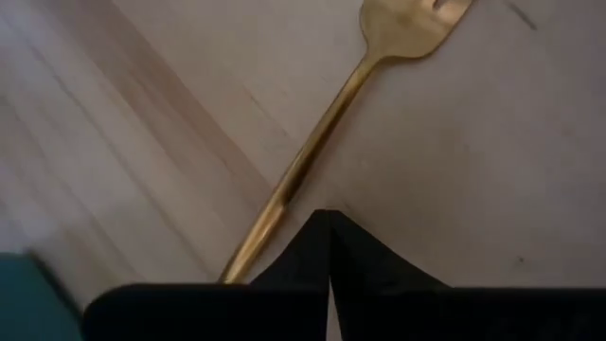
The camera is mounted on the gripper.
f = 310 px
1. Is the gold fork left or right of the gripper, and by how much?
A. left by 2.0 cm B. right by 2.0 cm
B
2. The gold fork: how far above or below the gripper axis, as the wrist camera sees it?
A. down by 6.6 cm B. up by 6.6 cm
B
